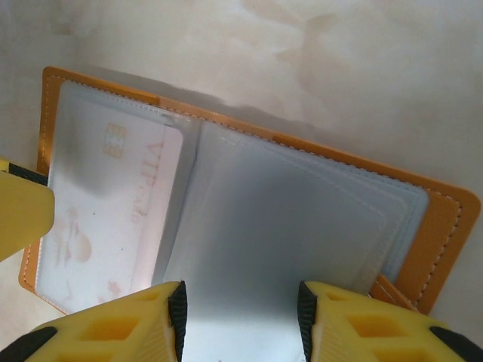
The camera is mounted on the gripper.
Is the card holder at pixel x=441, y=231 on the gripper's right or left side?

right

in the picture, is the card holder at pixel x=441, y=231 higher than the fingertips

yes

